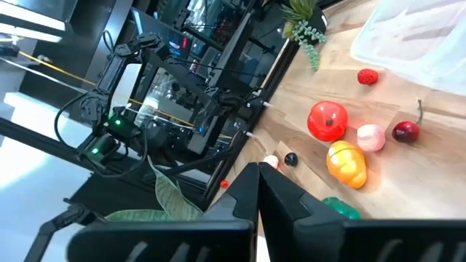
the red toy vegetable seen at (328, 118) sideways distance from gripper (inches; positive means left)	-5
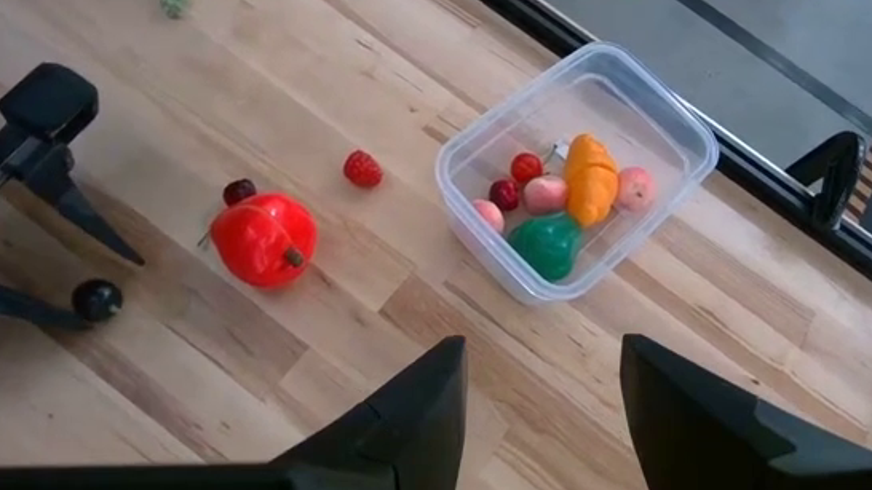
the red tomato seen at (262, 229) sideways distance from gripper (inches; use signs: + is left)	6
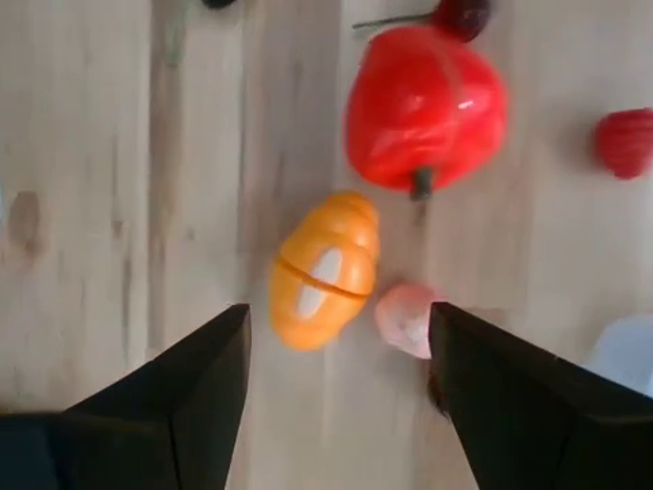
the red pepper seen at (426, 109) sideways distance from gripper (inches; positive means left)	-1
